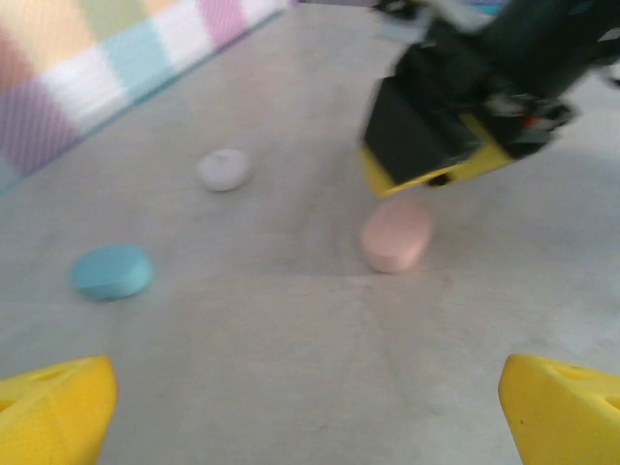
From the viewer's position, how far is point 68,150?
0.504m

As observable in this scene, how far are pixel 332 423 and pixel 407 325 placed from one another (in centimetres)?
7.6

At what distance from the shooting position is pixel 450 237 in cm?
28.4

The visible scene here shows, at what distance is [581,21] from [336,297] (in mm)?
197

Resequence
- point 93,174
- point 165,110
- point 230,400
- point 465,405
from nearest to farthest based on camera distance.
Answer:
point 465,405 → point 230,400 → point 93,174 → point 165,110

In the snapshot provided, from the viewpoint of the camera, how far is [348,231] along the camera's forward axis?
306 mm

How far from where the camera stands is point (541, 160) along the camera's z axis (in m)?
0.323

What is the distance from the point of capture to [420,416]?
207 millimetres

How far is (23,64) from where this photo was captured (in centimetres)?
43.7

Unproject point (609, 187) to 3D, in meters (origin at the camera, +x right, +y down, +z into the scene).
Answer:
(0.236, -0.036, 0.291)

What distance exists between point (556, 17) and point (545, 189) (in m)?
0.167

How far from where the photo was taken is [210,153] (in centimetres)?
41.5

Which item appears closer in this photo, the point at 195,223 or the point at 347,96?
the point at 195,223

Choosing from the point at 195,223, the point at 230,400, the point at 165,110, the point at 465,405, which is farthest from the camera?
the point at 165,110

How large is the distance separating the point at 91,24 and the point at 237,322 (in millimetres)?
451

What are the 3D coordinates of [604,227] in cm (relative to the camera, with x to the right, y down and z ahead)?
(21.3, -0.5, 26.7)

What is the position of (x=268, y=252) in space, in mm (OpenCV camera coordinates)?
(-29, 15, 305)

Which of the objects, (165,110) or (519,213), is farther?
(165,110)

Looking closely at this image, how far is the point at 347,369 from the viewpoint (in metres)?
0.231

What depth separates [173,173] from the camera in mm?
401

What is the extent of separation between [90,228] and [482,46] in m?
0.355

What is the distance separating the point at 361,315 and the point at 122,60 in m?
0.495

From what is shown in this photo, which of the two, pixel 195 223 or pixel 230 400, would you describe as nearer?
pixel 230 400
